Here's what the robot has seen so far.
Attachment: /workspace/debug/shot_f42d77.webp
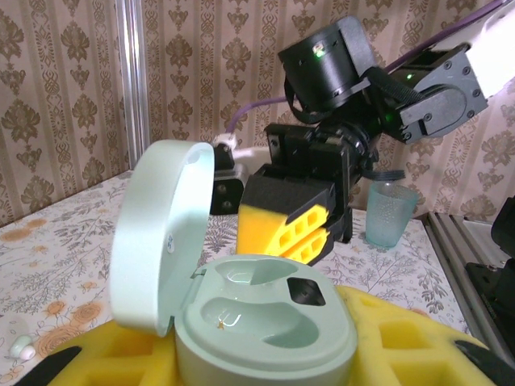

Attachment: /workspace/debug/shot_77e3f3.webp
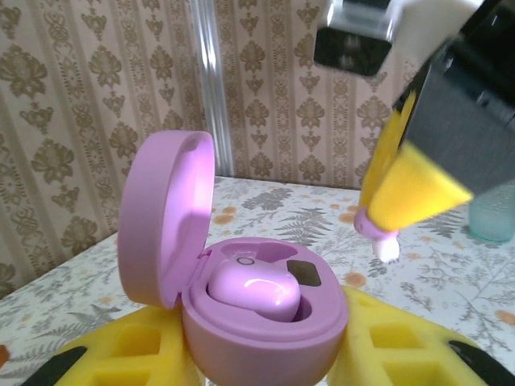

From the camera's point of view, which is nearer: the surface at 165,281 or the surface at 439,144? the surface at 165,281
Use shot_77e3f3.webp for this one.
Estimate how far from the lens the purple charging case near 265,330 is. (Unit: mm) 66 mm
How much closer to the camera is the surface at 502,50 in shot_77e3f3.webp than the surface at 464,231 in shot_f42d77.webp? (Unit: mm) 482 mm
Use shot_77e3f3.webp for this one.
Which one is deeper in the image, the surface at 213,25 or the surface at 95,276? the surface at 213,25
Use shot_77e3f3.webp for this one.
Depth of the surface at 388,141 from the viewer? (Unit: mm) 163 mm
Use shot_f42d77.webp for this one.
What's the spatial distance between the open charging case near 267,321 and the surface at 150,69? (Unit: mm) 813 mm
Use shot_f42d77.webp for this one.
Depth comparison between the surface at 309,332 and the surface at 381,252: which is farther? the surface at 381,252
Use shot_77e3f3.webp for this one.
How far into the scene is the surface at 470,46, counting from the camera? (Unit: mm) 134 mm
